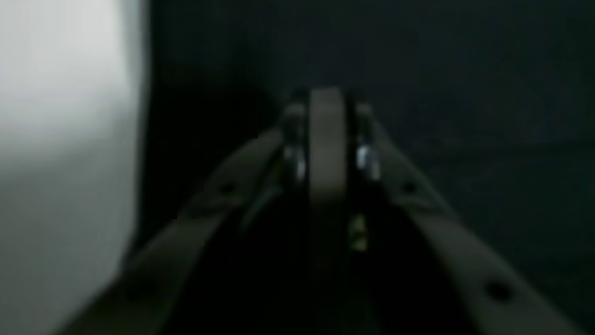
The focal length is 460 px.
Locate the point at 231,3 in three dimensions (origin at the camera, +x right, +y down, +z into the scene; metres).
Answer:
(-0.026, -0.064, 0.173)

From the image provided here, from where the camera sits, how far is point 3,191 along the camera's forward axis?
18.8 centimetres

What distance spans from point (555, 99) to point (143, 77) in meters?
0.158

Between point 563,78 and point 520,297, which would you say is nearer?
point 520,297

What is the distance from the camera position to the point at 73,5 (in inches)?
7.29

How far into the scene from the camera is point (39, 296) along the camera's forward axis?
0.605 ft

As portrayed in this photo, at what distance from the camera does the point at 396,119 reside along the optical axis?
15.8cm

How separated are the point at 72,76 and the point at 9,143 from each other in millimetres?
36

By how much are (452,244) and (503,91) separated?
0.113 meters

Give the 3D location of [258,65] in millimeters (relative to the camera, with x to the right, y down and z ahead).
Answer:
(-15, -39, 172)

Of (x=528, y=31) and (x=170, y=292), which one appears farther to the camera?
(x=528, y=31)

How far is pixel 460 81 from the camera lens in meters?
0.164

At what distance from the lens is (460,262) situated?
0.068 m

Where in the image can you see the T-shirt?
(529,67)

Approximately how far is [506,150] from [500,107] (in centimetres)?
1.6

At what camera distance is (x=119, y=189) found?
182 mm

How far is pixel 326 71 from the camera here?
0.166m
